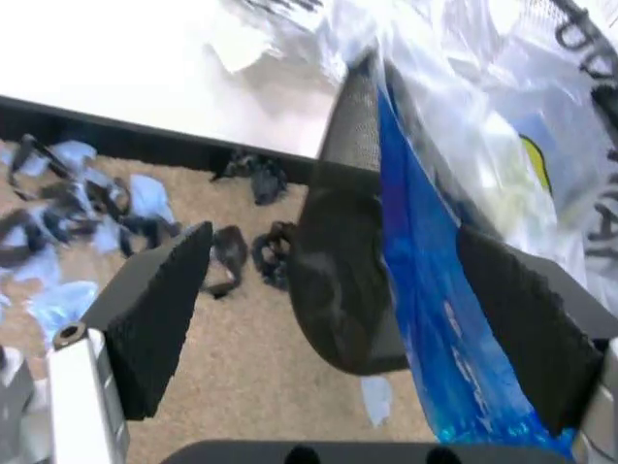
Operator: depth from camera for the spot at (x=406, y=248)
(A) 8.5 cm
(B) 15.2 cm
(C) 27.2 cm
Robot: (B)
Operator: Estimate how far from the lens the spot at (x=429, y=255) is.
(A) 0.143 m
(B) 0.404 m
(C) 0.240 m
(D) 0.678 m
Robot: (A)
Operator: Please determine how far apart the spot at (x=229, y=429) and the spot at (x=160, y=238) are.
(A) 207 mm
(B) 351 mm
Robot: (A)
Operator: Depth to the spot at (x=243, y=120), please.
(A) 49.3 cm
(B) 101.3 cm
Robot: (A)
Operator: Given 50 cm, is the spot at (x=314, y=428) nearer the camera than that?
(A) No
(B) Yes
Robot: (B)
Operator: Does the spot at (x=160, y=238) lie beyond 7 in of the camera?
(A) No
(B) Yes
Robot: (B)
